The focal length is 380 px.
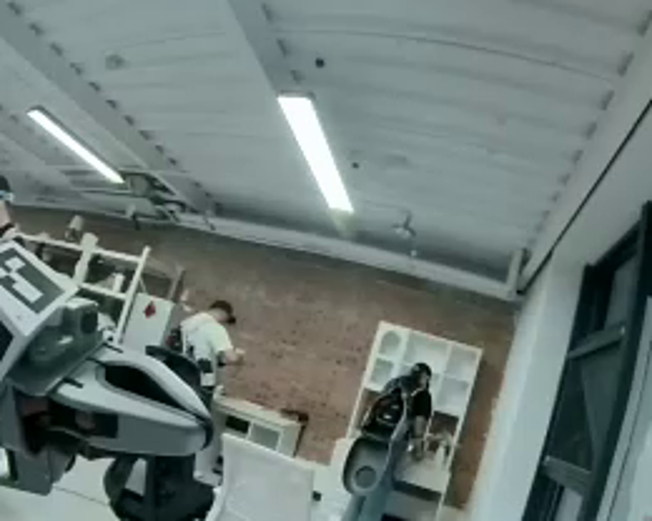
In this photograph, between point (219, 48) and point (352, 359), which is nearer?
point (219, 48)

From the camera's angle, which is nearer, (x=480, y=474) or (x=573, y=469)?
(x=573, y=469)

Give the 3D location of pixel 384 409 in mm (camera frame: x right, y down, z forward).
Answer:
(407, 1084, 2611)

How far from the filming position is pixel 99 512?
1.962 metres

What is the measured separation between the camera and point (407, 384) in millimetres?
2627

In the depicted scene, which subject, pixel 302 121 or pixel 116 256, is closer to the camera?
pixel 302 121

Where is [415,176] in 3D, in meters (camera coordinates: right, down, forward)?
(0.670, -0.674, 2.989)

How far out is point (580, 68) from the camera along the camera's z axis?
1.522 m

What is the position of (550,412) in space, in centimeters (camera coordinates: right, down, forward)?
(154.5, 100.4, 216.3)

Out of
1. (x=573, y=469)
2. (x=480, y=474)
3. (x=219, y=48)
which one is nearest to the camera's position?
(x=573, y=469)

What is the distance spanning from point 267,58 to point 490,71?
1.179 meters

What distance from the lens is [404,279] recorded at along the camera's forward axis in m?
3.963

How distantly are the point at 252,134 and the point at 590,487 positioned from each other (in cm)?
330.6

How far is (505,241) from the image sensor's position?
3297 millimetres

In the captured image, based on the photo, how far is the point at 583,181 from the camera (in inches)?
77.95

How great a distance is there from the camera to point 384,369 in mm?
3502

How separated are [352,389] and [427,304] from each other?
117.2 centimetres

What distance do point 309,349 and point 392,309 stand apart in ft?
3.171

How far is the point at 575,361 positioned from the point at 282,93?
247.4cm

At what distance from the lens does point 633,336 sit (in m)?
1.383

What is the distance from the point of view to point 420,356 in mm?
3428

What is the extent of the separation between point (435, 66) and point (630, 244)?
1.594 m

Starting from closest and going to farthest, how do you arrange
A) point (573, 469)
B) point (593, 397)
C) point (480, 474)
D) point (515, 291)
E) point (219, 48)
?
point (573, 469) < point (593, 397) < point (219, 48) < point (480, 474) < point (515, 291)
